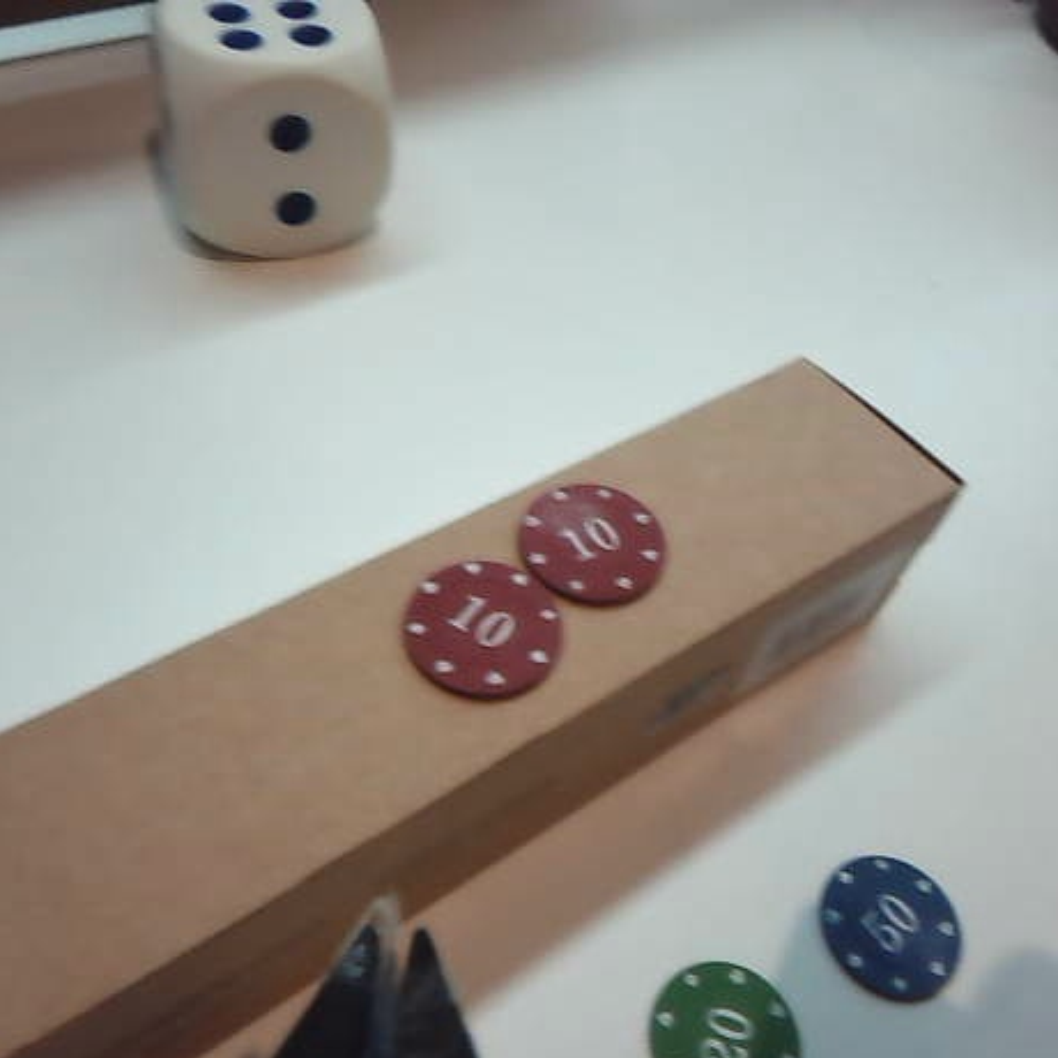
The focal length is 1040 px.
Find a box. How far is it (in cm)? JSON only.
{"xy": [60, 909], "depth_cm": 20.2}
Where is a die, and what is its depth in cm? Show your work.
Position in the image: (274, 86)
Endpoints: (162, 128), (389, 128)
Apparent size = 389 - 162 = 227 px
Real size ≈ 8.4 cm
Distance = focal length × real size / apparent size = 1040 × 8.4 / 227 = 38.5 cm
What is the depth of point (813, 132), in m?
0.53
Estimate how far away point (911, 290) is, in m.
0.46
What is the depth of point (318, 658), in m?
0.24
